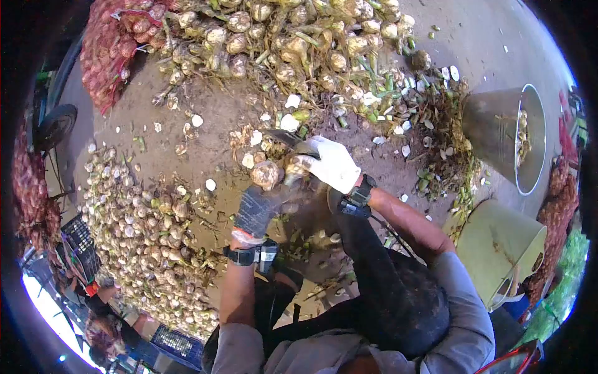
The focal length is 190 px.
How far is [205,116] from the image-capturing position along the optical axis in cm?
49.5

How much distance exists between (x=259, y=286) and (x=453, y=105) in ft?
3.001

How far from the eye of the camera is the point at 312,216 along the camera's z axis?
610 mm

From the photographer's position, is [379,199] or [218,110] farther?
[218,110]

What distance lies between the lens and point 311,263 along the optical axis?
689 millimetres

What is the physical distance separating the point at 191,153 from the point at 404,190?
0.712 m

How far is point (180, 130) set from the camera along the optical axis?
0.509 m

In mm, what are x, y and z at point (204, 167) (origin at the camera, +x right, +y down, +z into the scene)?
(-315, -78, 556)

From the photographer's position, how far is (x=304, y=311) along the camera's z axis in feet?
2.629

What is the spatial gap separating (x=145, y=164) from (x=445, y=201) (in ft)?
3.857

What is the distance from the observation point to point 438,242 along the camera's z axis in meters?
0.298

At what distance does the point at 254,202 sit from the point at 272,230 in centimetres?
31.8

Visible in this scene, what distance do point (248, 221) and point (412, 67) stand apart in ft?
2.010

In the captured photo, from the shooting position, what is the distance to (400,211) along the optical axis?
32.8 centimetres

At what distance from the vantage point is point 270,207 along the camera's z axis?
35.2 centimetres

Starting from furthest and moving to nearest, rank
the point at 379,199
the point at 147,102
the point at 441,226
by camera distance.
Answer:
the point at 441,226 > the point at 147,102 > the point at 379,199

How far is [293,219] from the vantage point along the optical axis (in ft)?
2.003

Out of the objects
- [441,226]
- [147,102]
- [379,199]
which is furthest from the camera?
[441,226]

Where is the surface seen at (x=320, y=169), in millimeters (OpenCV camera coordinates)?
(32, -40, 346)

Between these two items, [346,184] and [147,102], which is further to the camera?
[147,102]

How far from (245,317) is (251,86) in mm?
575

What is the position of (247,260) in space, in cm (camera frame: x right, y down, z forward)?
(-11.0, 13.5, 35.2)

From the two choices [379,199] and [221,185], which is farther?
[221,185]
